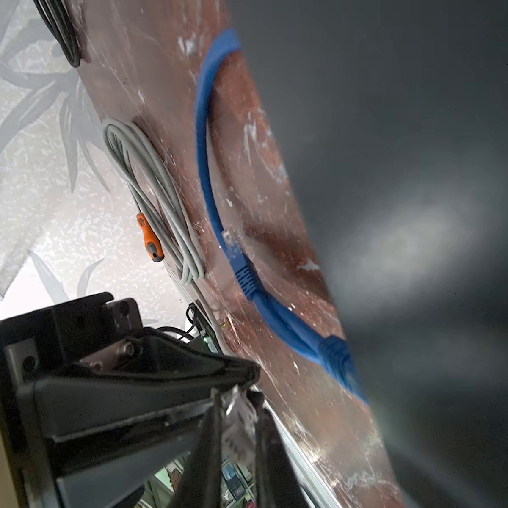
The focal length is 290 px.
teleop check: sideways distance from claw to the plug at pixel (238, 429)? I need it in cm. 0.2 to the right
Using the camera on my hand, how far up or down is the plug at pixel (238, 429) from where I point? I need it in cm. 0.3 down
